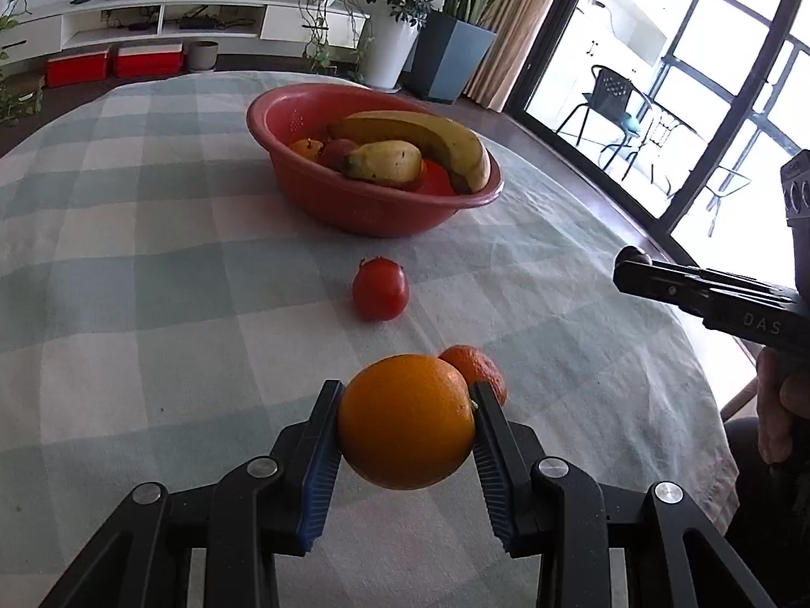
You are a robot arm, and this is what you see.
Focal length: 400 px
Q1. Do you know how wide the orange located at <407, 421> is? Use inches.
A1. roughly 1.4 in

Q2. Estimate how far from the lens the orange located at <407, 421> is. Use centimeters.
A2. I'd say 9.1 cm.

